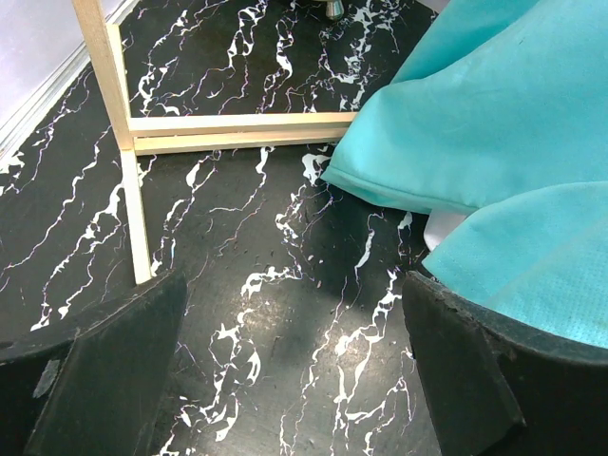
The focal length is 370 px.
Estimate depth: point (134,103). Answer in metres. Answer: 0.380 meters
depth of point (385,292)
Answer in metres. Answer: 0.393 meters
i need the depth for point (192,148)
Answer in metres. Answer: 0.369 meters
